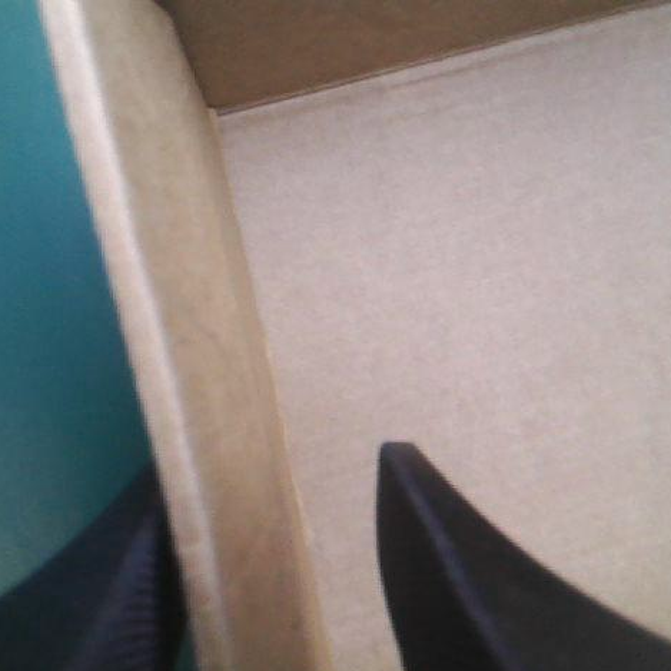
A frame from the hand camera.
- Quick check: fingertips to the box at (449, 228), along the approach axis, how far, in centimeters? Roughly is fine.
= 7
- Is the box on the gripper's right or left side?
= right
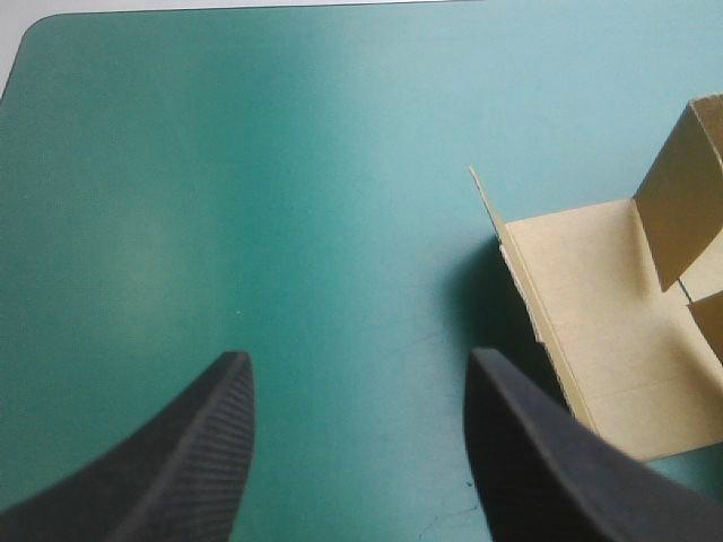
- Quick check: fingertips to the box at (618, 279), along the approach axis, how far, in centimeters? Roughly is fine.
= 25
- Is the box on the gripper's right or left side?
= right
